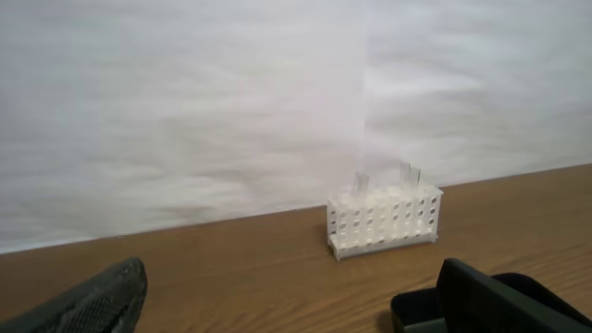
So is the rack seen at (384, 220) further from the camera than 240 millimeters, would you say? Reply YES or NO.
YES

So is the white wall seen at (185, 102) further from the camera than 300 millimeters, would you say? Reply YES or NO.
YES

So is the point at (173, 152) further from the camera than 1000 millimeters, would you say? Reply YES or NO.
NO

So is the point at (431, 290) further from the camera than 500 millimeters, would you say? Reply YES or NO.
NO

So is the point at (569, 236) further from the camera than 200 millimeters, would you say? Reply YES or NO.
YES

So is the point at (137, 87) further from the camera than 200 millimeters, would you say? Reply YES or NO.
YES

